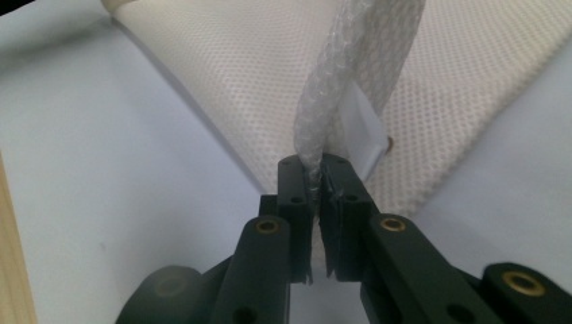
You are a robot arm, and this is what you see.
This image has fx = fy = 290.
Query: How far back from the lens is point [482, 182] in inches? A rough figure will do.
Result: 6 inches
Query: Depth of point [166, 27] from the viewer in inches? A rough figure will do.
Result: 9 inches
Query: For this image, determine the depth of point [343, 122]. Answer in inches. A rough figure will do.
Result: 4 inches
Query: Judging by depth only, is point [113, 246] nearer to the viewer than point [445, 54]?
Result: yes
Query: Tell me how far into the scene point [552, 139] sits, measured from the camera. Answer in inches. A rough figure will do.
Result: 6 inches
